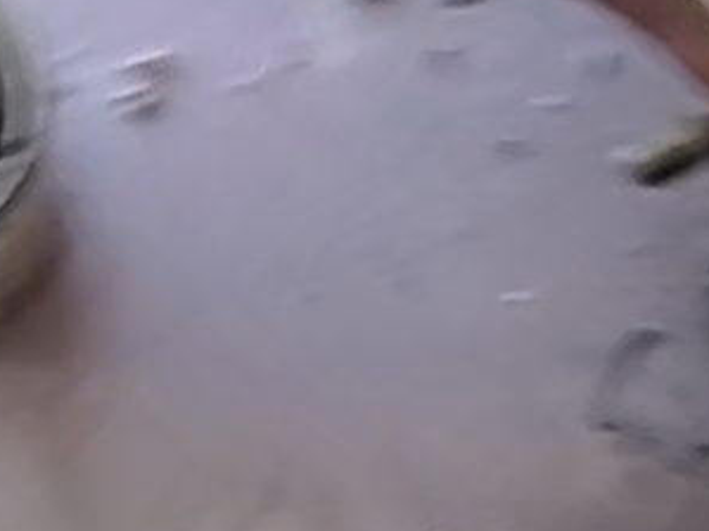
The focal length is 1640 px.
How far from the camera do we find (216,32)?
1.57 meters

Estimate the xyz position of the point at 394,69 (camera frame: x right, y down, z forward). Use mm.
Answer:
(38, -184, 1539)

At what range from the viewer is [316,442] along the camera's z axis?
1.44m

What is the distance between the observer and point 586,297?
1.49 meters

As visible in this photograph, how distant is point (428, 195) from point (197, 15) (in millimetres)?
287

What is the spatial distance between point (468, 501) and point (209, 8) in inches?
20.72

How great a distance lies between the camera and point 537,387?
4.832 ft

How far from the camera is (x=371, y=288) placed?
1488mm

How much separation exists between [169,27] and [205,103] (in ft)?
0.29

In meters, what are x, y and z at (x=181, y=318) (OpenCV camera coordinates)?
(-0.154, 0.047, 1.454)

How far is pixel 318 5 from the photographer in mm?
1570

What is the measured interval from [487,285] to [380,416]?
153 mm

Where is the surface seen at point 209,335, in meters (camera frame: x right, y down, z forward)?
(-0.129, 0.062, 1.455)

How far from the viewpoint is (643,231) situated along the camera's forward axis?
1491mm

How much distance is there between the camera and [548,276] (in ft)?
4.90

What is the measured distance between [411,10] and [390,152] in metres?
0.14

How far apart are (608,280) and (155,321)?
40.6 cm

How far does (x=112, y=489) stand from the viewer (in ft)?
4.64
